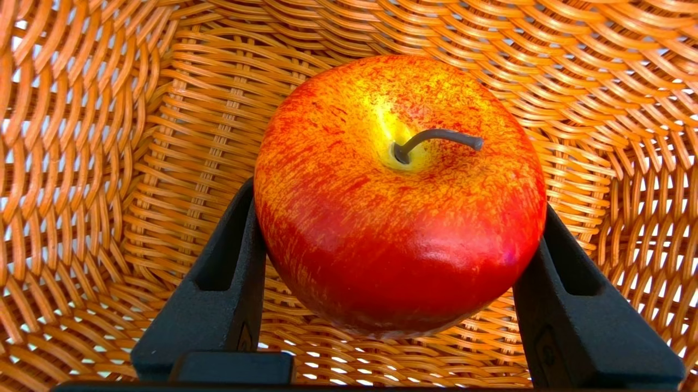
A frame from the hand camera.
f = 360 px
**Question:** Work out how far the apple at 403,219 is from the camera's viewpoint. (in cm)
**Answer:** about 7.2 cm

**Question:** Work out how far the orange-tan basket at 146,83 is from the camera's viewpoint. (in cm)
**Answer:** about 15.4 cm

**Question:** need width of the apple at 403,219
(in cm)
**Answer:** about 7.1 cm

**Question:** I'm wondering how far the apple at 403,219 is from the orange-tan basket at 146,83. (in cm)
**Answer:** about 14.1 cm

